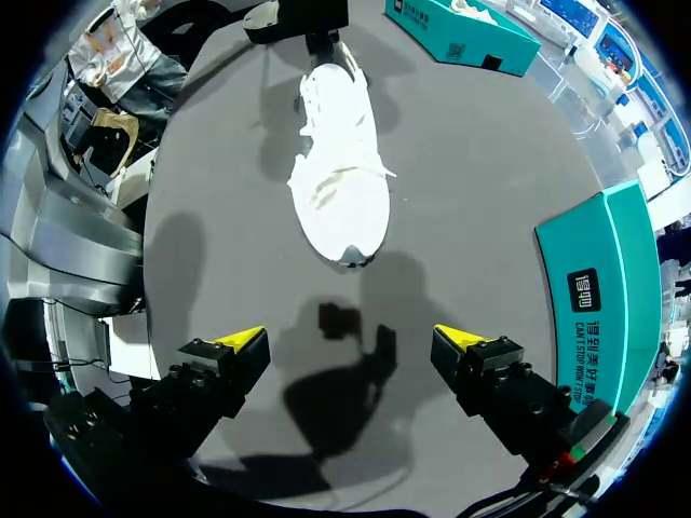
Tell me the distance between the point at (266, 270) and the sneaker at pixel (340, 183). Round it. 0.13 metres
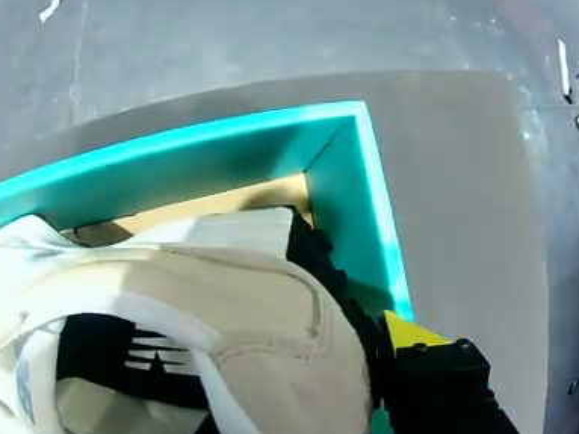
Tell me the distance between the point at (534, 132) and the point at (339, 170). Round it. 1.57 metres
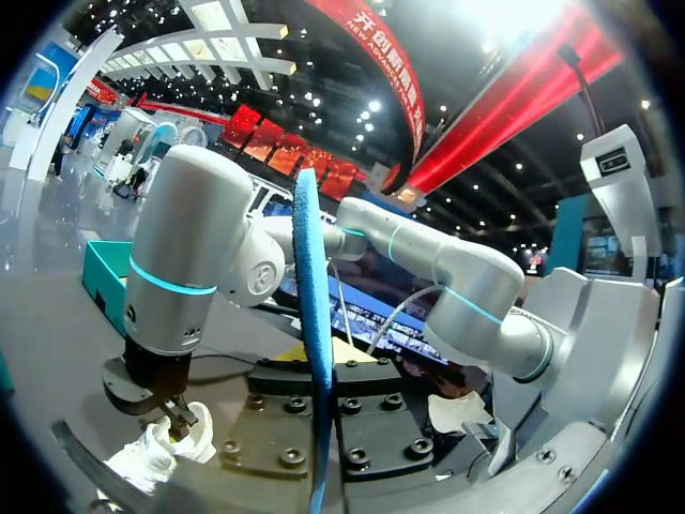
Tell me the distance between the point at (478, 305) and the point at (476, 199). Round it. 6.96 metres
